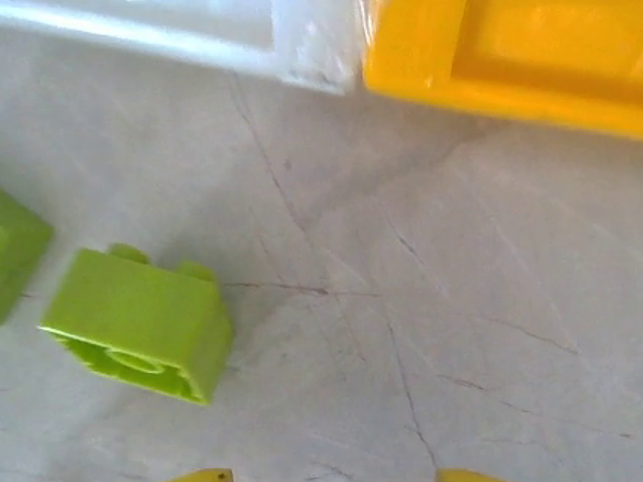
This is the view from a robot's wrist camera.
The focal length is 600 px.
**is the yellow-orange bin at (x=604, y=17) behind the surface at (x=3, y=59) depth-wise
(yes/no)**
No.

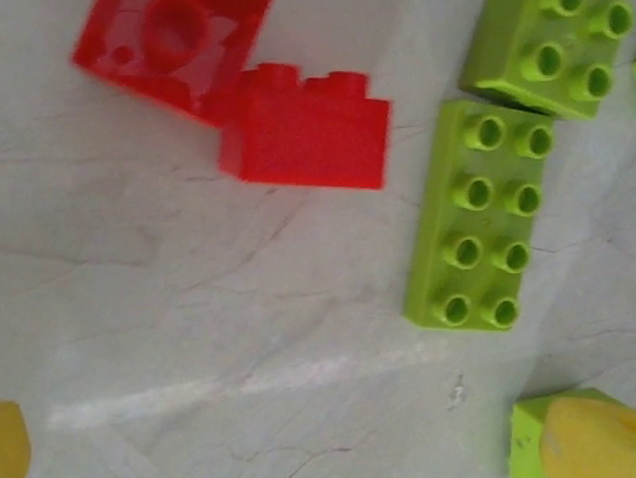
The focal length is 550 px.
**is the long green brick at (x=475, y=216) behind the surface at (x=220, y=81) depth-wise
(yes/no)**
Yes.

